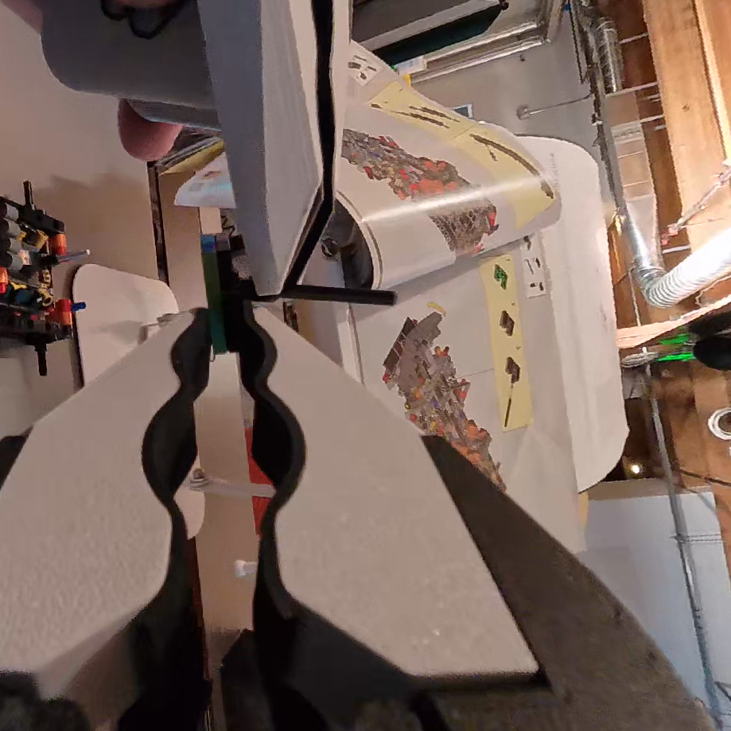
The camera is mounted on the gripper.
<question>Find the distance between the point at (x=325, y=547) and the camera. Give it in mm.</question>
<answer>About 77 mm from the camera.</answer>
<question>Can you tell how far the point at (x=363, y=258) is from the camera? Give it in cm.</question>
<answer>Approximately 39.5 cm.</answer>
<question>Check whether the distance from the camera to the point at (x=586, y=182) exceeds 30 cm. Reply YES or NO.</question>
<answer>YES</answer>
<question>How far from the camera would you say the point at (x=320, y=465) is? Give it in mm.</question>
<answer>About 90 mm.</answer>
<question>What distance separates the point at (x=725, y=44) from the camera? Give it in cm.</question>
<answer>571.8 cm.</answer>
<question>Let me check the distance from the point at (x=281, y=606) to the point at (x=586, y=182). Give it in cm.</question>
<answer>61.2 cm</answer>
